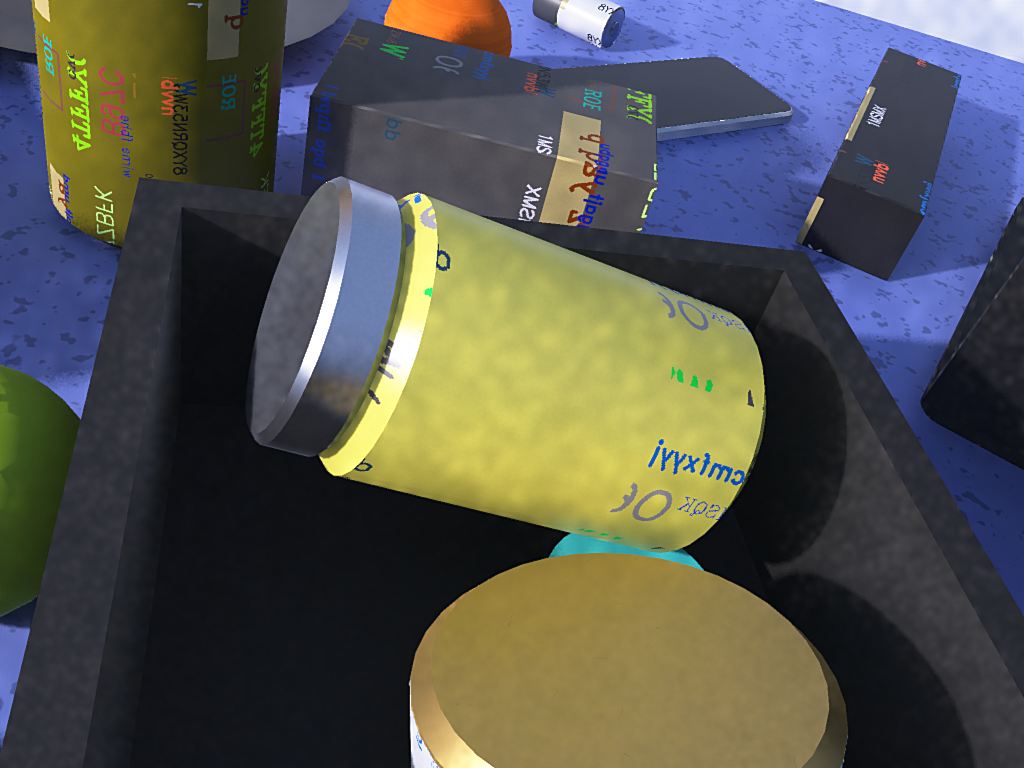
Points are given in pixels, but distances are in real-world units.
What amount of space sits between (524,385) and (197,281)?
0.116m

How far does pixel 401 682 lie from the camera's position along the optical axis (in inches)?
10.05

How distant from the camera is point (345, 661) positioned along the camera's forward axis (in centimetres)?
25.6

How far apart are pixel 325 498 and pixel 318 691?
6.3 centimetres

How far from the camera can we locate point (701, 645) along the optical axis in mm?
202

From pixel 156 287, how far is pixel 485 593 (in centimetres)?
10.6

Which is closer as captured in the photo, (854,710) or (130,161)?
(854,710)

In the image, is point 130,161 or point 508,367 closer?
point 508,367

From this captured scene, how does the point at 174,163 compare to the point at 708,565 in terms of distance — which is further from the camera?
the point at 174,163

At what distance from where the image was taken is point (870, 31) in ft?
2.416

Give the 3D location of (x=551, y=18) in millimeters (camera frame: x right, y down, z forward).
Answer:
(24, -219, 599)

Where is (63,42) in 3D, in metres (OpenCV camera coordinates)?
(-0.140, -0.106, 0.311)

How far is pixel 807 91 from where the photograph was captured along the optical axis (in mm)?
622

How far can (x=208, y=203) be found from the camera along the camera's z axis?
10.49 inches

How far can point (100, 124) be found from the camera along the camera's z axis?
32.4 centimetres

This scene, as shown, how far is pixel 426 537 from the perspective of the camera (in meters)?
0.292

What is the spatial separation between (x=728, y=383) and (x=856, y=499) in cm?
5.6
